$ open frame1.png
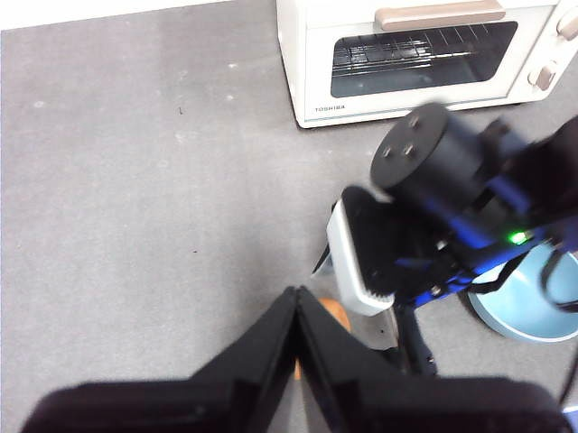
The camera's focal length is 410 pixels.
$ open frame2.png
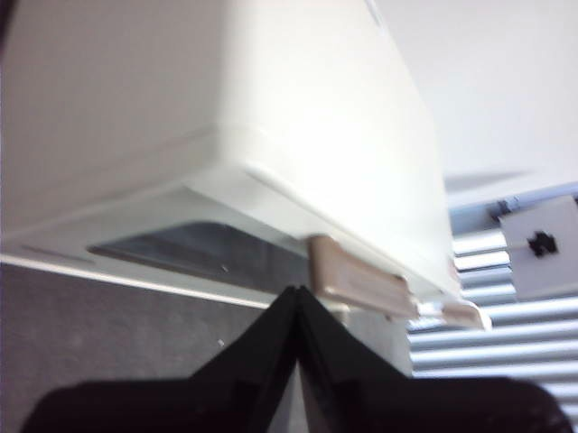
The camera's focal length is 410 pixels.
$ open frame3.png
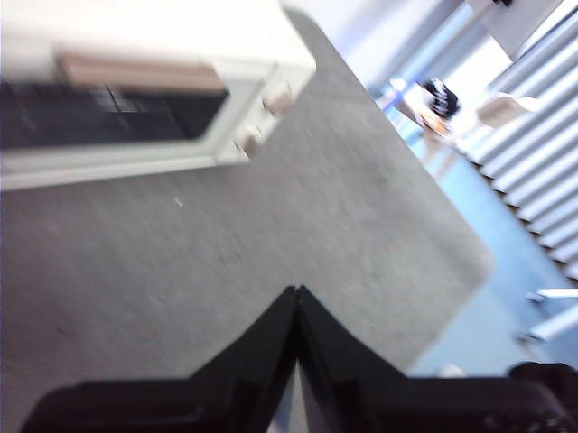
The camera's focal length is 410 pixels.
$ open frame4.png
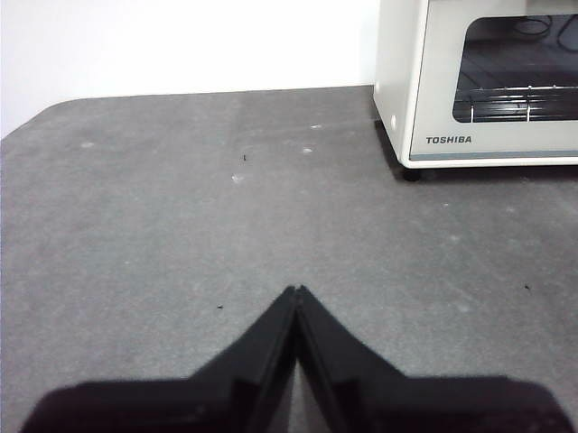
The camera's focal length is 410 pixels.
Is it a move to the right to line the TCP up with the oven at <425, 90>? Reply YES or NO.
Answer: YES.
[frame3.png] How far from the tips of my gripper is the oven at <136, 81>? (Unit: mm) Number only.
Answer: 268
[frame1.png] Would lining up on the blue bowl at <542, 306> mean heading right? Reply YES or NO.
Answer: YES.
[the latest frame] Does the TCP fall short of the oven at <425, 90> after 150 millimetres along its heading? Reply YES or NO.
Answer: YES.
